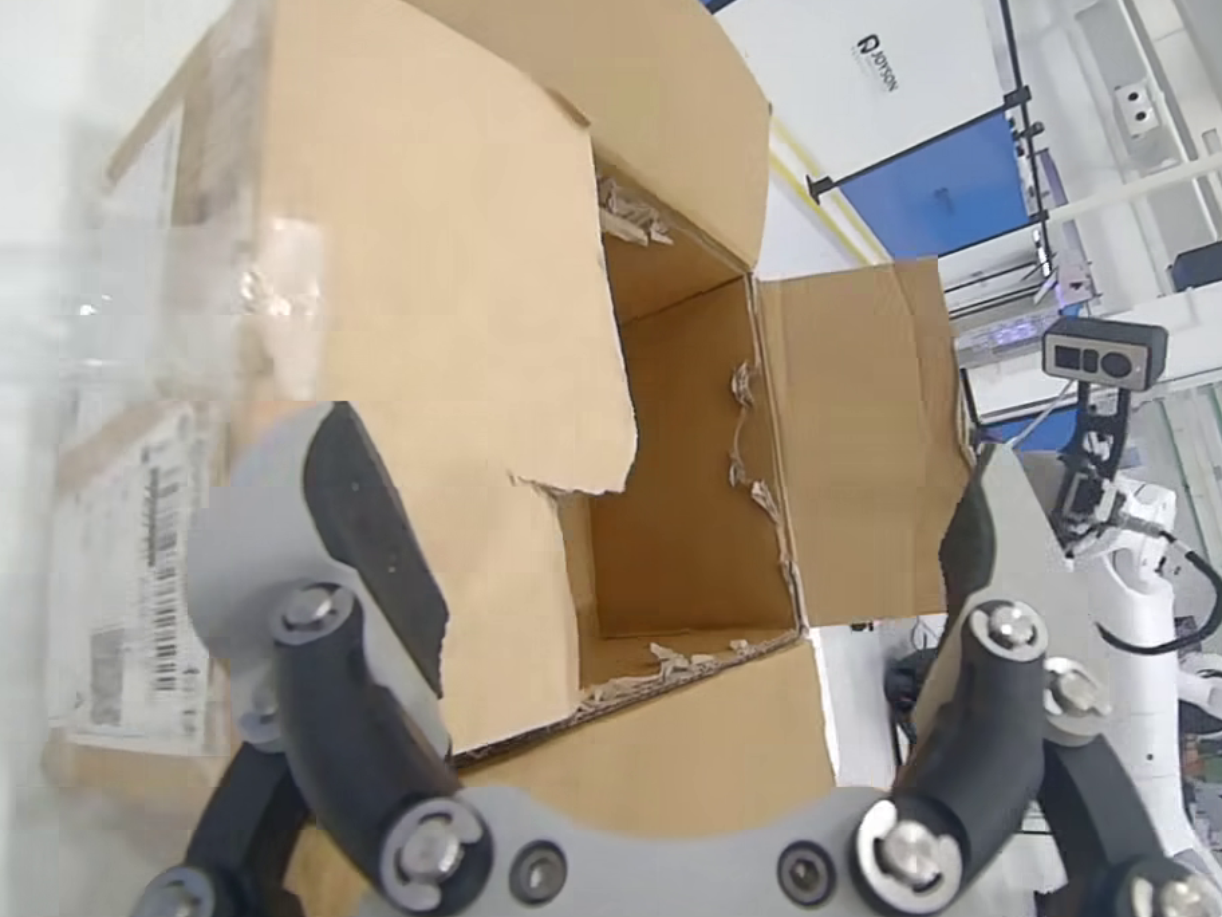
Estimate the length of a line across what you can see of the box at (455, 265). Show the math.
Physical size ~ 42.8 cm
Endpoints: (119, 254), (937, 282)
Apparent size = sqrt((937 - 119)**2 + (282 - 254)**2) = 818 px
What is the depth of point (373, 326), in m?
0.17
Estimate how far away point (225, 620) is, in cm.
7.8
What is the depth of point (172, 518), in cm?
15.6
